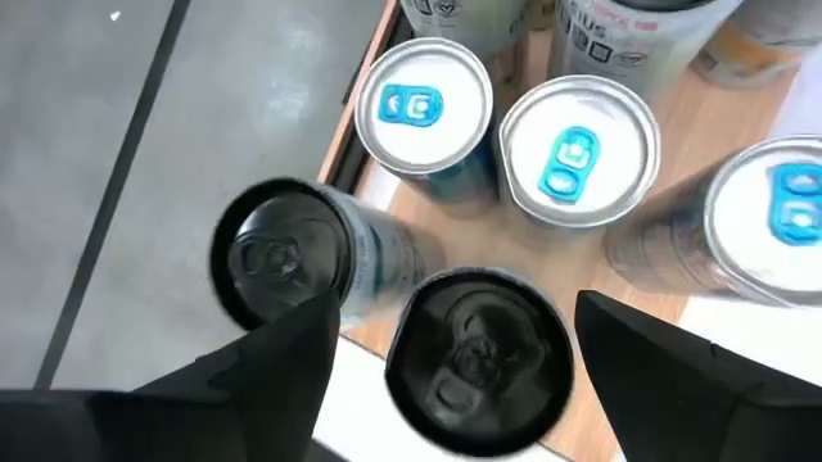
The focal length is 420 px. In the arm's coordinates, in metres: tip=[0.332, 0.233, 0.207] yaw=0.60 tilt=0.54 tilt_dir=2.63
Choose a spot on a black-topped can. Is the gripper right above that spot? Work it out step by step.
Black-topped can: at (478, 353)
Where the gripper would land: (462, 305)
Error right in the picture ≈ 0.005 m
Error up in the picture ≈ -0.014 m
Picture right, in the arm's axes = (cos(yaw), sin(yaw)) = (cos(0.60), sin(0.60)) = (0.825, 0.565)
Picture up, in the arm's axes = (-sin(yaw), cos(yaw)) = (-0.565, 0.825)
Move = error right × picture right + error up × picture up = 0.005 × (0.825, 0.565) + (-0.014) × (-0.565, 0.825) = (0.012, -0.009) m
Target = tip + move = (0.332, 0.233) + (0.012, -0.009) = (0.344, 0.224) m
Distance to move = √(0.012² + (-0.009)²) = 0.015 m
Lined up (within 0.02 m)? 0.015 < 0.02, so yes
